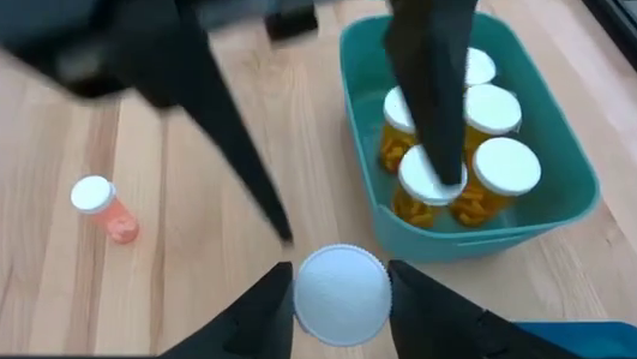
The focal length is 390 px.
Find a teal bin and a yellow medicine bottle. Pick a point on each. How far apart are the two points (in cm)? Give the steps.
Teal bin: at (560, 199), depth ≈ 26.5 cm
Yellow medicine bottle: at (505, 177), depth ≈ 26.1 cm
Offset in the image plane ≈ 4.4 cm
Depth offset = 26.5 − 26.1 = 0.4 cm
Straight-line distance = √(offset in the image plane² + depth offset²) = √(4.4² + 0.4²) = 4.4 cm
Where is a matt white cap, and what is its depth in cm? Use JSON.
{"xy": [492, 105], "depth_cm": 29.0}
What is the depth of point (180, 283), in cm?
29.3
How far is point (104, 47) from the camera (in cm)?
10.6
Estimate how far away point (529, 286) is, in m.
0.295
